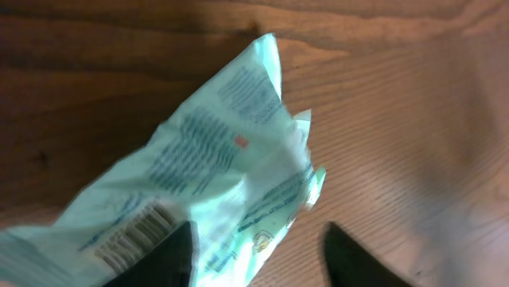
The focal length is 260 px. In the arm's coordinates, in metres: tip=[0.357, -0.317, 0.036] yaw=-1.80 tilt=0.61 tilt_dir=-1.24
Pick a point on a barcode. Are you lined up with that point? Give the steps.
Barcode: at (137, 238)
Where the gripper would land if lowered vertically: (233, 218)
Offset right in the picture ≈ -0.037 m
Offset up in the picture ≈ 0.002 m
Picture right, in the arm's axes = (cos(yaw), sin(yaw)) = (cos(-1.80), sin(-1.80)) = (-0.227, -0.974)
Picture up, in the arm's axes = (-sin(yaw), cos(yaw)) = (0.974, -0.227)
Move = offset right × picture right + offset up × picture up = -0.037 × (-0.227, -0.974) + 0.002 × (0.974, -0.227) = (0.010, 0.036) m
Goal = tip + move = (0.357, -0.317) + (0.010, 0.036) = (0.367, -0.281) m
Distance to move = √(0.010² + 0.036²) = 0.037 m
Lined up (within 0.02 m)? 0.037 ≥ 0.02, so no
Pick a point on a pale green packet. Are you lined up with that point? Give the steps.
Pale green packet: at (219, 174)
Where the gripper would land if lowered vertically: (233, 218)
Offset right in the picture ≈ -0.005 m
Offset up in the picture ≈ 0.019 m
Picture right, in the arm's axes = (cos(yaw), sin(yaw)) = (cos(-1.80), sin(-1.80)) = (-0.227, -0.974)
Picture up, in the arm's axes = (-sin(yaw), cos(yaw)) = (0.974, -0.227)
Move = offset right × picture right + offset up × picture up = -0.005 × (-0.227, -0.974) + 0.019 × (0.974, -0.227) = (0.020, 0.001) m
Goal = tip + move = (0.357, -0.317) + (0.020, 0.001) = (0.377, -0.316) m
Distance to move = √(0.020² + 0.001²) = 0.02002 m
Lined up (within 0.02 m)? 0.02002 ≥ 0.02, so no
